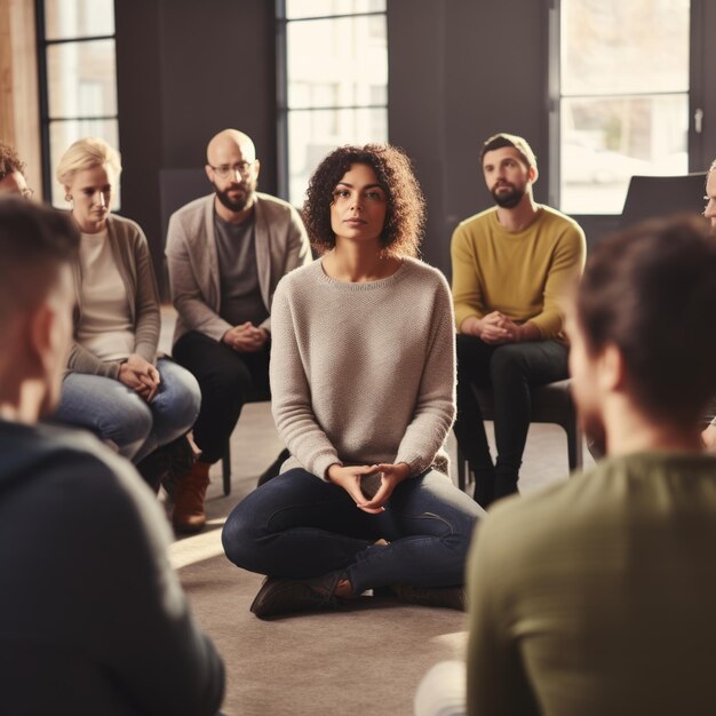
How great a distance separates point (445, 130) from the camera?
7000mm

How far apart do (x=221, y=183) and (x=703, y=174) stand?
6.27 ft

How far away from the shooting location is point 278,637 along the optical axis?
8.72 feet

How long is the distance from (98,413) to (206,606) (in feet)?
2.12

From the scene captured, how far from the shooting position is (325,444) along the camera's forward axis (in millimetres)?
2783

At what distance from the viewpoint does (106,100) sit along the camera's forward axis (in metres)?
8.49

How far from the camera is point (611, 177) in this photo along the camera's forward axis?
263 inches

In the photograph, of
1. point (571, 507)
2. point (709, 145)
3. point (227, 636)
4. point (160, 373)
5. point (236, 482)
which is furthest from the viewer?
point (709, 145)

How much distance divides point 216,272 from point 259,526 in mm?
1327

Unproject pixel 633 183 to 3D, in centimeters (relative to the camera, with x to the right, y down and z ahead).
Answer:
(111, -70, 472)

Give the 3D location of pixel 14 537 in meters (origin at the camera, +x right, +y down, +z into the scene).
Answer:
(-0.29, 0.15, 1.00)

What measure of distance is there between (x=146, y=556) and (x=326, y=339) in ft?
6.03

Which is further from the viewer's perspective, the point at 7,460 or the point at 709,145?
the point at 709,145

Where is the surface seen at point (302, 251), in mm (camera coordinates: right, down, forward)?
(-187, -361, 3961)

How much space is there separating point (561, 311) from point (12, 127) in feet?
18.7

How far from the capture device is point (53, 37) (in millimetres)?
8633

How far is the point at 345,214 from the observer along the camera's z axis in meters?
2.92

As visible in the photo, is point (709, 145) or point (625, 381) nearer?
point (625, 381)

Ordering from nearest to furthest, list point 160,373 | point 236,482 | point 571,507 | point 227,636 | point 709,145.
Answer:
1. point 571,507
2. point 227,636
3. point 160,373
4. point 236,482
5. point 709,145

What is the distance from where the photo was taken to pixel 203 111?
25.8 feet

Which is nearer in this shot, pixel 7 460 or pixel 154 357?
pixel 7 460

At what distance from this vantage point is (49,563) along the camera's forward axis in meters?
1.00

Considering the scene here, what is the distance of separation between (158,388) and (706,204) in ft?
7.49
